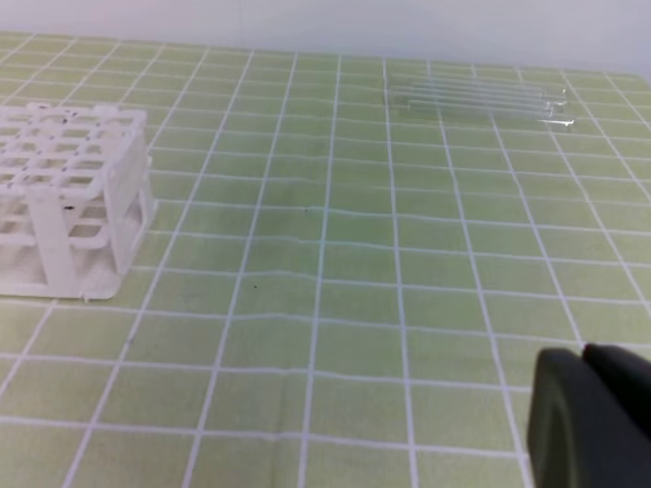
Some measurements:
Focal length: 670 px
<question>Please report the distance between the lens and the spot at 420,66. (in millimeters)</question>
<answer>approx. 728 mm</answer>
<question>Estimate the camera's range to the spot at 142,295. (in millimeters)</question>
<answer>approx. 372 mm</answer>
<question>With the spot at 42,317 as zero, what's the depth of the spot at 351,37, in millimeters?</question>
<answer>approx. 394 mm</answer>
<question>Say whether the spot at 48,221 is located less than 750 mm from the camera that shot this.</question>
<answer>yes</answer>
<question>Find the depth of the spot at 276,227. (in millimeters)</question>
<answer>approx. 441 mm</answer>
